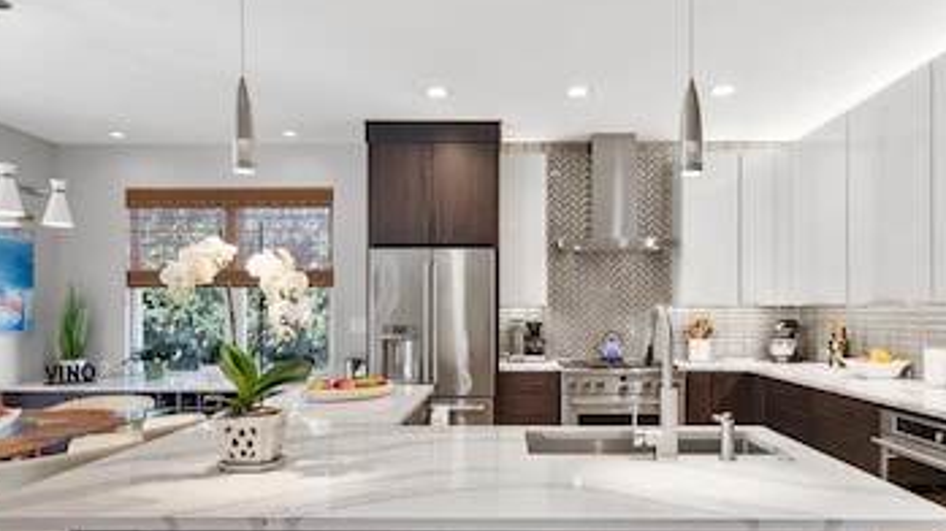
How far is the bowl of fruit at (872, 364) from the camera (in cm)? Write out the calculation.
Edge pixels: (842, 362), (909, 366)
Physical size: about 39.0 cm
Apparent size = sqrt((909 - 842)^2 + (366 - 362)^2) = 67 px
Focal length: about 830 px
Distance from the camera = focal length * physical size / apparent size = 830 * 39.0 / 67 = 483.1 cm
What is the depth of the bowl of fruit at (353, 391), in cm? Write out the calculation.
Edge pixels: (305, 391), (391, 389)
Physical size: about 40.5 cm
Apparent size = sqrt((391 - 305)^2 + (391 - 389)^2) = 86 px
Distance from the camera = focal length * physical size / apparent size = 830 * 40.5 / 86 = 390.9 cm
